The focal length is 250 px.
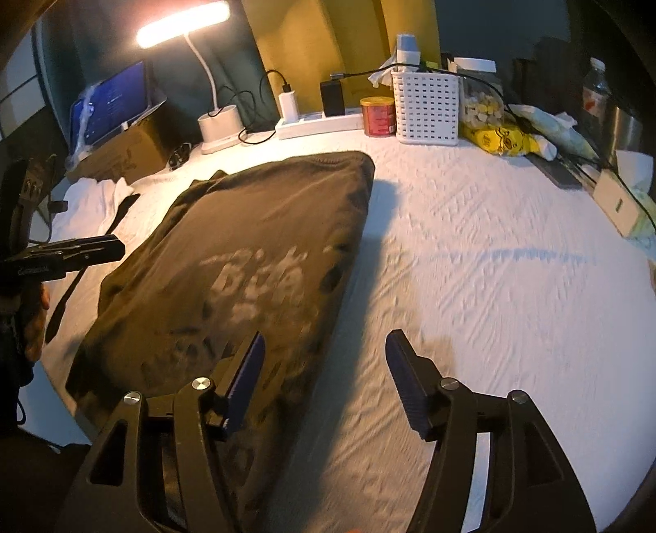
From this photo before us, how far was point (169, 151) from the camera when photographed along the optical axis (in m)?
0.50

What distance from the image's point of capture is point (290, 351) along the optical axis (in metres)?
0.14

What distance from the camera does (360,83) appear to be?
1.231 ft

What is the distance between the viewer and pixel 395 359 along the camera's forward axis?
4.06 inches

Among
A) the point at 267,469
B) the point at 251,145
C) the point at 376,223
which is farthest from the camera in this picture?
the point at 251,145

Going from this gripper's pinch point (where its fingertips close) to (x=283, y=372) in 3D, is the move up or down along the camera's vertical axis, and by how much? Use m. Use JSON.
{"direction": "down", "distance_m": 0.021}

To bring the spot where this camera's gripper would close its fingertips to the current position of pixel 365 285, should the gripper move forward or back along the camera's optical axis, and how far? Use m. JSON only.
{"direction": "forward", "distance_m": 0.057}

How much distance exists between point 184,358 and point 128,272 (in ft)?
0.49

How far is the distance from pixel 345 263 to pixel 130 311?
0.636 ft

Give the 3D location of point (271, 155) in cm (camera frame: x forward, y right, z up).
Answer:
(38.0, -8.9, 18.4)

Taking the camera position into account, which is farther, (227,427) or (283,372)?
(283,372)

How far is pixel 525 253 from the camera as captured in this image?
0.17m

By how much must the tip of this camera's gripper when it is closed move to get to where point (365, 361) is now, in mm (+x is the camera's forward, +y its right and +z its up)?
(19, 24, -22)

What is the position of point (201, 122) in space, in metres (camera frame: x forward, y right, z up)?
(0.435, -0.269, 0.315)

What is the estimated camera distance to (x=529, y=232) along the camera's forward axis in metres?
0.18

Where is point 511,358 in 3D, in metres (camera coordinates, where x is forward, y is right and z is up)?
(0.124, 0.121, -0.059)

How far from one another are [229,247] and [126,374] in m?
0.14

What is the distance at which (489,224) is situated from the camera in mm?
202

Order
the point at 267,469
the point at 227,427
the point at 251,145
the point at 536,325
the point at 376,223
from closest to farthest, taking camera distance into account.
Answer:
the point at 227,427, the point at 267,469, the point at 536,325, the point at 376,223, the point at 251,145

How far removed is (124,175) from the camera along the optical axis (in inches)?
16.39

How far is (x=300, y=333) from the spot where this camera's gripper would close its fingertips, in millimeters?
22

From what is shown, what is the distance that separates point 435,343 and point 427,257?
2.88 inches

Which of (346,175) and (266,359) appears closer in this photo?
(266,359)

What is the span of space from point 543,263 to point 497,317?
0.08 meters

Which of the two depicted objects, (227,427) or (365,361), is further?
(365,361)

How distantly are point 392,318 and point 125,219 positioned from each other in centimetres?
45.7

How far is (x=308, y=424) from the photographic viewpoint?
128 mm
